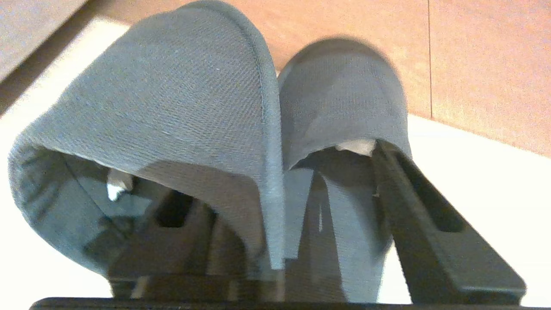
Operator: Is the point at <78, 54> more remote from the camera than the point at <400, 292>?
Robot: yes
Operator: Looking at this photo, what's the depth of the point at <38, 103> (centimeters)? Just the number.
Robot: 19.9
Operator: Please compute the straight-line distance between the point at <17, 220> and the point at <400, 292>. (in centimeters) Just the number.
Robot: 25.1
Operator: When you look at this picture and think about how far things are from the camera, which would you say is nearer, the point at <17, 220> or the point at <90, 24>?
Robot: point at <17, 220>
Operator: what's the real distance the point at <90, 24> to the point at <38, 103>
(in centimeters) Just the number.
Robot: 7.9
